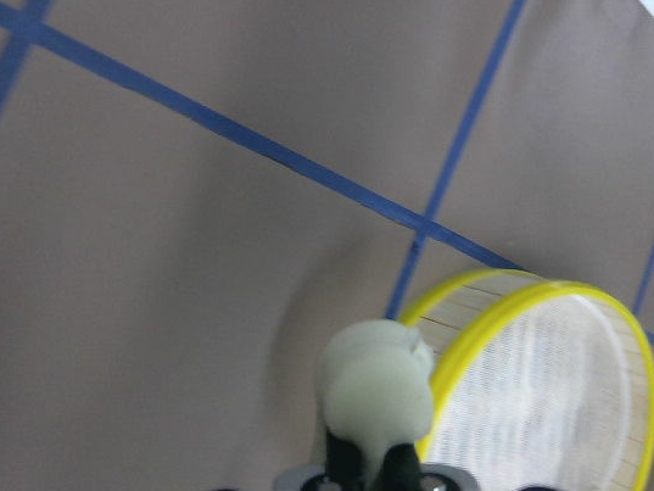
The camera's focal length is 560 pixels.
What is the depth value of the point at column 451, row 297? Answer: 0.361 metres
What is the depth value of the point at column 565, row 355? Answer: 0.399 metres
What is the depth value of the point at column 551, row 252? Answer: 0.434 metres
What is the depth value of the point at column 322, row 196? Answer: 0.328 metres
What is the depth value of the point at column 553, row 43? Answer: 0.412 metres
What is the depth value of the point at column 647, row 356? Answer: 0.402 metres
